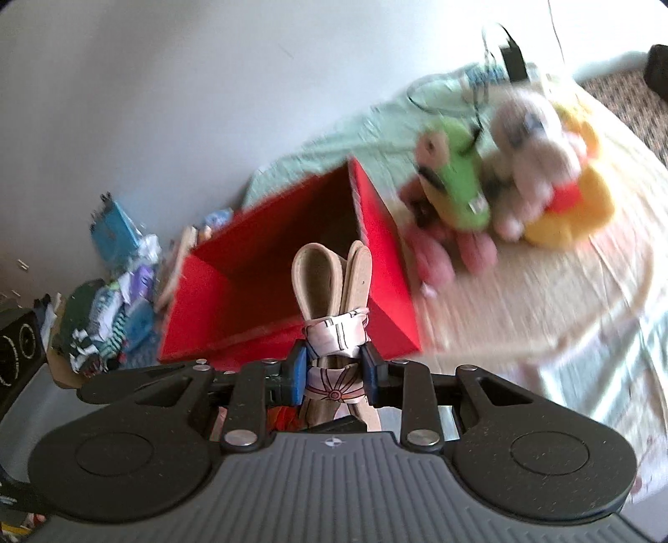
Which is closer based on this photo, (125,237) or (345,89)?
(345,89)

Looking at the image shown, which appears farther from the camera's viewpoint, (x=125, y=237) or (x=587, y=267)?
(x=125, y=237)

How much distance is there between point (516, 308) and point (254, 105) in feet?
2.21

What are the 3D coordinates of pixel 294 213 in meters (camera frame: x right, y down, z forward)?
(-0.051, -0.074, 0.397)

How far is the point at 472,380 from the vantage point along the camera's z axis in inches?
3.10

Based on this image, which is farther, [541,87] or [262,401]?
[541,87]

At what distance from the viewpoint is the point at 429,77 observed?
0.59m

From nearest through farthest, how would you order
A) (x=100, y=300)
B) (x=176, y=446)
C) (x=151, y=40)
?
1. (x=176, y=446)
2. (x=151, y=40)
3. (x=100, y=300)

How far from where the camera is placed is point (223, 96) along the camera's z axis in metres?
0.61

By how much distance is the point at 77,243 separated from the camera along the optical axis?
93.7 cm

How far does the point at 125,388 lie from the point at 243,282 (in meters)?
0.39

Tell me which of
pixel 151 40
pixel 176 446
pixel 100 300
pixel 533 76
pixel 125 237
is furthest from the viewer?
pixel 125 237

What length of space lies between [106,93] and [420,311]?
0.87m

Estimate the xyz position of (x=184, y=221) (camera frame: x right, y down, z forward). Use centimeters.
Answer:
(-47.7, -15.7, 90.5)

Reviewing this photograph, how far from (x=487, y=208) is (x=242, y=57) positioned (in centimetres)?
60.1

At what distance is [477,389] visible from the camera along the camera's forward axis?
7.3 cm

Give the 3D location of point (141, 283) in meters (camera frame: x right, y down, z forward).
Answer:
(-0.575, 0.040, 0.799)

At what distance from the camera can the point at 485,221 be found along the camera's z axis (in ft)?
0.91

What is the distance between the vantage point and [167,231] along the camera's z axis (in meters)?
0.93

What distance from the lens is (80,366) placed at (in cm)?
68.3

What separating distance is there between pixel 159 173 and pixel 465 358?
879 mm

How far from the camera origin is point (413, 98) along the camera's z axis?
1.929ft

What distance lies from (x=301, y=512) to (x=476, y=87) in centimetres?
61.5
